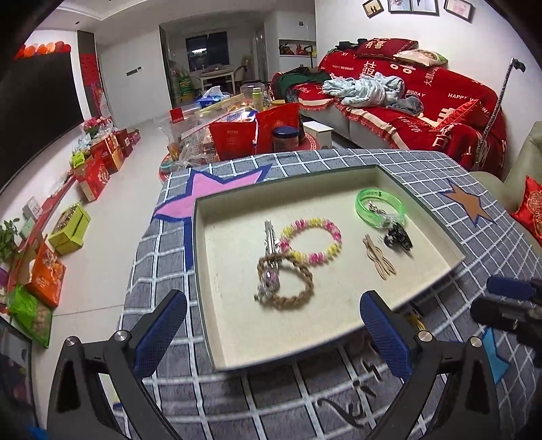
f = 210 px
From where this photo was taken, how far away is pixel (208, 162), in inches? about 28.3 inches
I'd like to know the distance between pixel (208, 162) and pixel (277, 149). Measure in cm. about 25.8 centimetres
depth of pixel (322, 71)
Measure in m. about 2.226 metres
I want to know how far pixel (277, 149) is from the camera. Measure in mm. about 707 millimetres
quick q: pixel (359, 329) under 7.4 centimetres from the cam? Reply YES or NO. NO
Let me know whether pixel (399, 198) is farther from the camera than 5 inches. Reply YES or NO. YES
